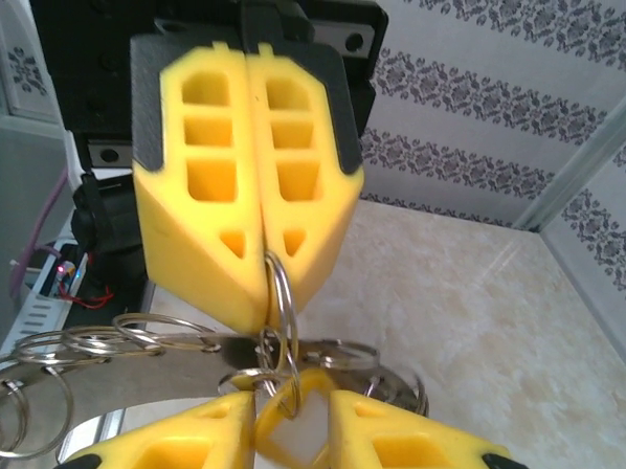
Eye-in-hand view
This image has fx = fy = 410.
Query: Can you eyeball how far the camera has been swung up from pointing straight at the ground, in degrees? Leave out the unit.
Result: 50
